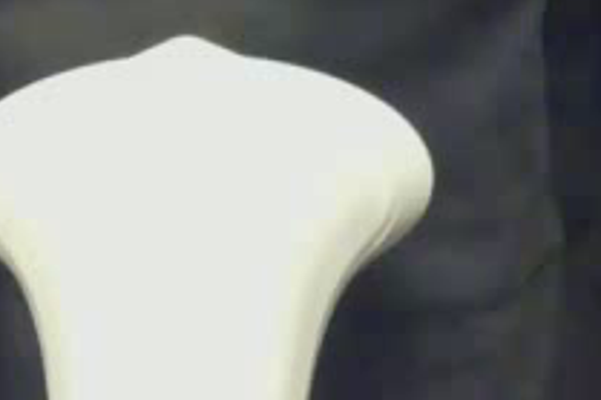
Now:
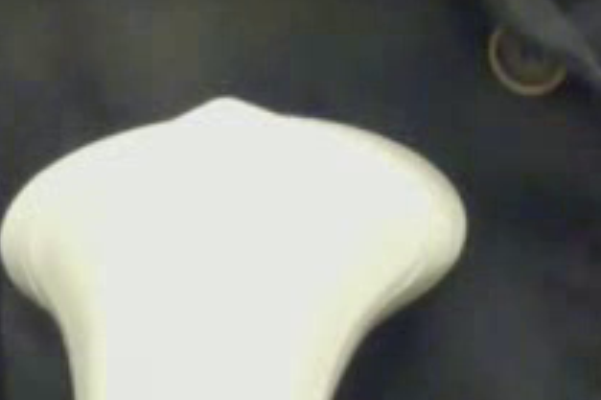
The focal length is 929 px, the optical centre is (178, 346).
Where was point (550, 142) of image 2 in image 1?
out of view
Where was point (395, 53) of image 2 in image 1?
out of view
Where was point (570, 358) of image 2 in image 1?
out of view
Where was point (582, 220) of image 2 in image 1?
out of view
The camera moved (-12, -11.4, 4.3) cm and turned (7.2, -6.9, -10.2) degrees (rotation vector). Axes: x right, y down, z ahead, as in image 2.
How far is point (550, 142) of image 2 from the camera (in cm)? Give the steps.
In image 1: out of view, so can't triangulate
Estimated depth ~ 20.0 cm
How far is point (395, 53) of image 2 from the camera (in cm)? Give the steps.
In image 1: out of view, so can't triangulate
Estimated depth ~ 20.6 cm
